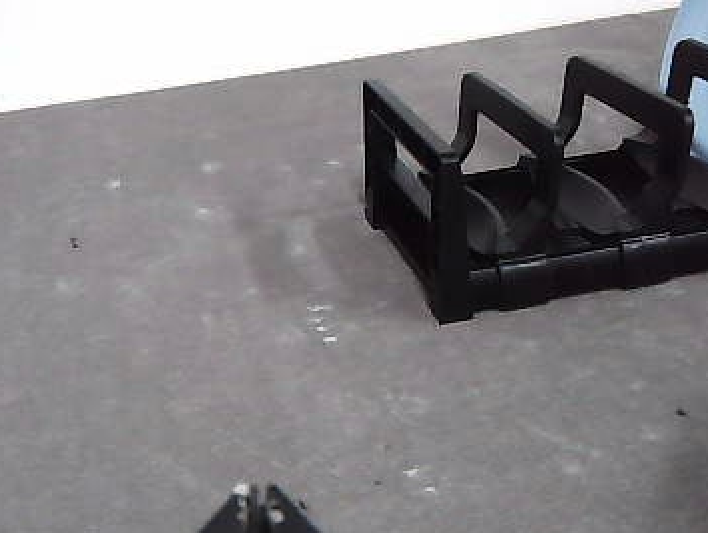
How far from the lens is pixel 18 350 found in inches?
15.86

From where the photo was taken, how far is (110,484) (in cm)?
32.1

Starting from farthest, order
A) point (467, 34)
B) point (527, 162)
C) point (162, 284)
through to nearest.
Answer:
point (467, 34) → point (527, 162) → point (162, 284)

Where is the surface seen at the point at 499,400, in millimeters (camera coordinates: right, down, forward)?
(57, 53, 363)

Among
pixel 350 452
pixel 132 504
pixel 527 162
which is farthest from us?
pixel 527 162

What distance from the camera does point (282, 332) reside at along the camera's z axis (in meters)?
0.411

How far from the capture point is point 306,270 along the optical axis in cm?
46.4

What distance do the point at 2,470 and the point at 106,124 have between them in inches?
15.83

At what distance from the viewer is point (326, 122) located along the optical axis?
0.658 metres

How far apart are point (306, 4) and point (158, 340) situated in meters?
0.458

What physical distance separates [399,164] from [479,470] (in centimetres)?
19.1

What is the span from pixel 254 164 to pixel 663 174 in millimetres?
263

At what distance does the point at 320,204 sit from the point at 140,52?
0.307 meters

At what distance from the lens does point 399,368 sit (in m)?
0.383

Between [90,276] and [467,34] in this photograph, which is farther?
[467,34]

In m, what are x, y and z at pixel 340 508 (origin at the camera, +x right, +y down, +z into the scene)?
(-0.005, 0.084, 0.310)

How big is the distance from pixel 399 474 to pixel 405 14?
1.885ft

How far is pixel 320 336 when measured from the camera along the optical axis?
16.02 inches

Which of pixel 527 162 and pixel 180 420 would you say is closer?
pixel 180 420

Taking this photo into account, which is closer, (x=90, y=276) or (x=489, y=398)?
(x=489, y=398)

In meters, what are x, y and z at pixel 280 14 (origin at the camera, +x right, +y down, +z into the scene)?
(-0.063, -0.212, 0.782)

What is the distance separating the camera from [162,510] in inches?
12.17

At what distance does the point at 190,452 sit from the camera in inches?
13.25
